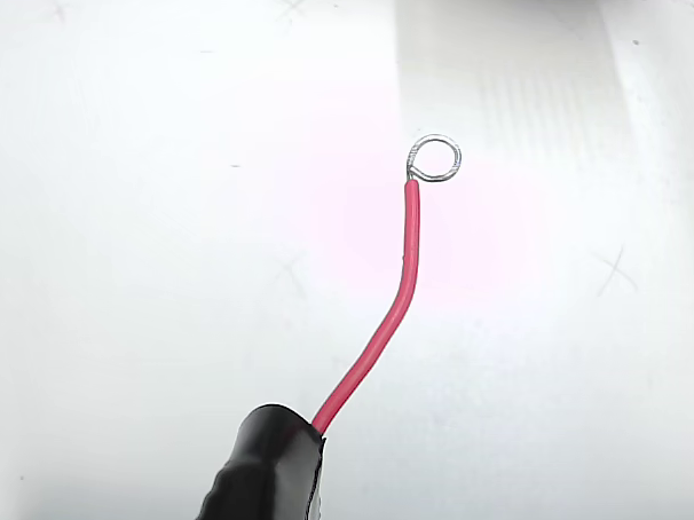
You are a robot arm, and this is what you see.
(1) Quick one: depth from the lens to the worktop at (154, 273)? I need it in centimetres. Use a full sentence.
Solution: From the viewpoint of this photo, the worktop at (154, 273) is 25.3 centimetres away.
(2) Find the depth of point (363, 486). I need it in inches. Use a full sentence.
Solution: Along the camera's viewing axis, point (363, 486) is 8.8 inches out.
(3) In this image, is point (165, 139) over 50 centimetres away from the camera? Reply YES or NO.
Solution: NO
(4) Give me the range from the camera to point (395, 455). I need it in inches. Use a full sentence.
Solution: Point (395, 455) has a depth from the camera of 9.0 inches.
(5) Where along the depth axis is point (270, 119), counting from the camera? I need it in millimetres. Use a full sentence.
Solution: From where the picture was taken, point (270, 119) is about 279 millimetres away.
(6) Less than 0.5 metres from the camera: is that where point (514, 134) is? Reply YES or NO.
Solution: YES
